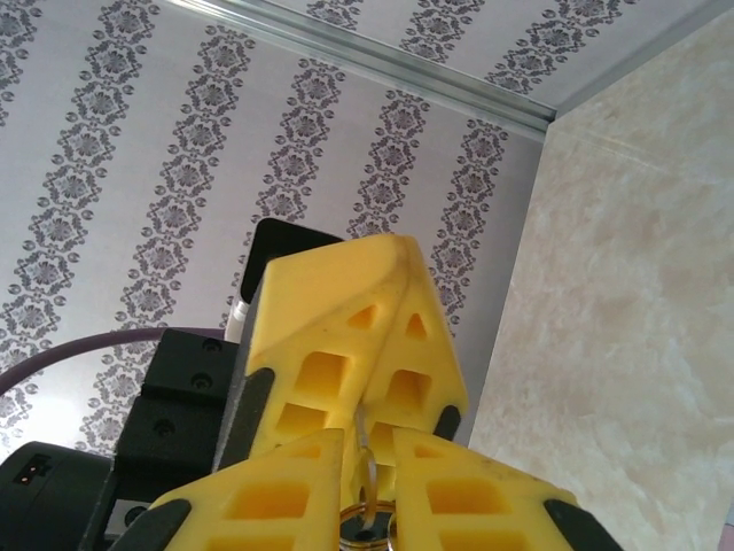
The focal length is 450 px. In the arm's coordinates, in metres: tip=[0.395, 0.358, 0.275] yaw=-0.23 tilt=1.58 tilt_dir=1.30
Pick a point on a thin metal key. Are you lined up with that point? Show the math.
Thin metal key: pixel (362, 427)
Spot straight below the gripper: (370, 451)
Offset right in the image ≈ 0.002 m
Offset up in the image ≈ 0.004 m
Image right, in the arm's axes = (cos(yaw), sin(yaw)) = (cos(-0.23), sin(-0.23)) = (0.974, -0.228)
Image up, in the arm's axes = (-sin(yaw), cos(yaw)) = (0.228, 0.974)
Move = offset right × image right + offset up × image up = 0.002 × (0.974, -0.228) + 0.004 × (0.228, 0.974) = (0.003, 0.003) m
Goal = tip + move = (0.395, 0.358) + (0.003, 0.003) = (0.398, 0.361) m
Distance to move = √(0.003² + 0.003²) = 0.004 m
Lined up (within 0.02 m)? 0.004 < 0.02, so yes
